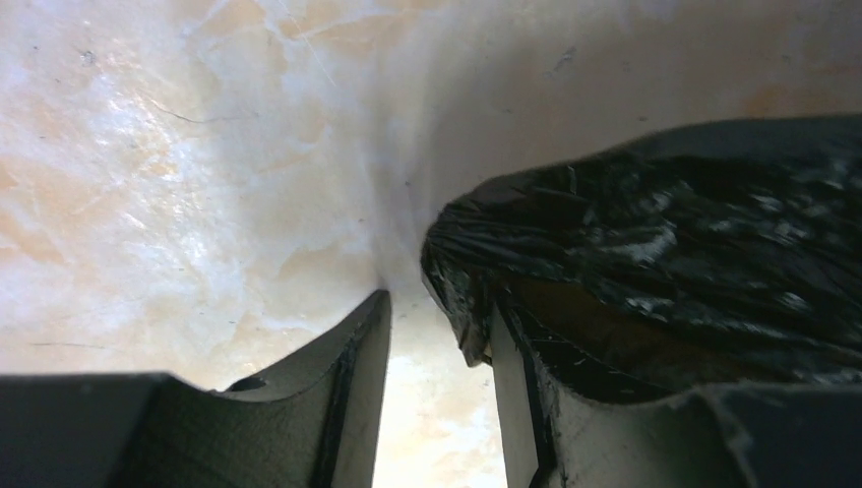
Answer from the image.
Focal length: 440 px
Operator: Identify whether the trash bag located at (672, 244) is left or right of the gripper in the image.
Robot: Right
